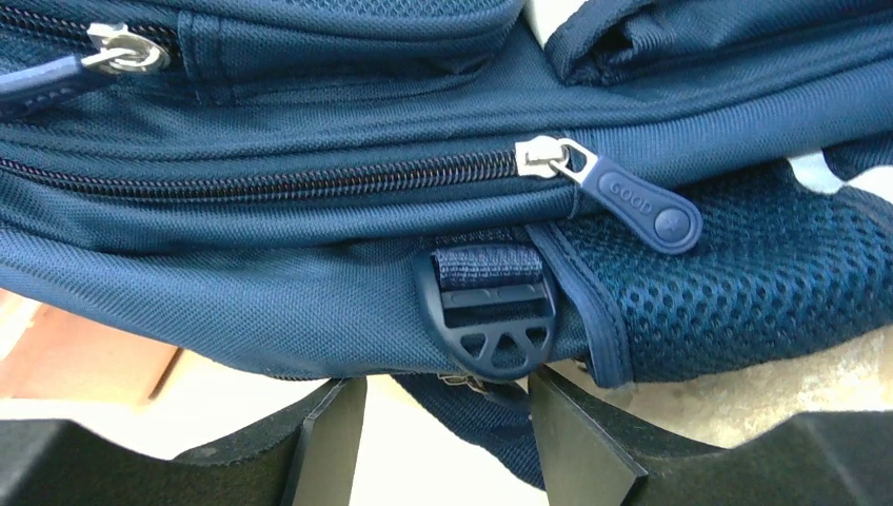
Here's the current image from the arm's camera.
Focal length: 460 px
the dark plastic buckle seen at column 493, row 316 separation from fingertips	4.1 cm
